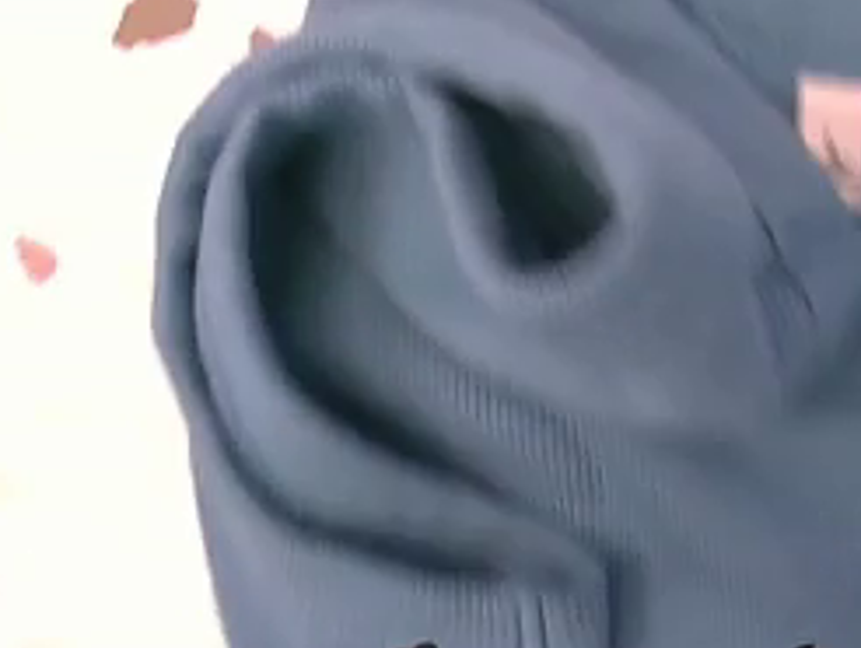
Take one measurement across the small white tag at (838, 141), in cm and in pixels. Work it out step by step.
Real size ≈ 1.6 cm
Opposite edges: (838, 78), (838, 194)
Size in the image = 194 - 78 = 116 px
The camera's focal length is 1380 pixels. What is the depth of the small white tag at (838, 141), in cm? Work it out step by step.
Depth = focal length * real size / size in the image = 1380 * 1.6 / 116 = 19.0 cm
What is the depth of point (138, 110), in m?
0.238
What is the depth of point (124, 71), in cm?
23.7
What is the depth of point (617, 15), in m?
0.196
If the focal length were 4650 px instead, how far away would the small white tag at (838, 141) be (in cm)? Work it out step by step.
Depth = focal length * real size / size in the image = 4650 * 1.6 / 116 = 64.1 cm
